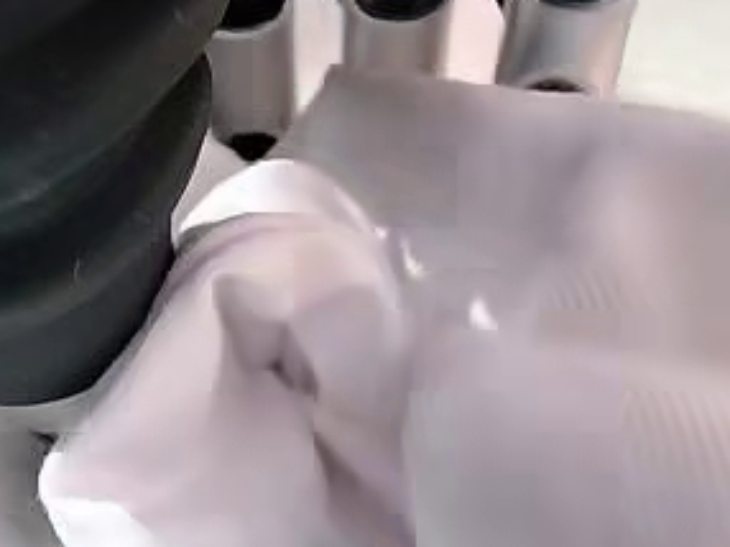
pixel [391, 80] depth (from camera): 12.4 centimeters
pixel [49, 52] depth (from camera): 4.9 centimeters
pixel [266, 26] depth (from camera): 14.5 centimeters
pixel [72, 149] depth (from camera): 5.2 centimeters
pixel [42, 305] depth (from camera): 6.0 centimeters
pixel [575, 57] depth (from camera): 13.5 centimeters
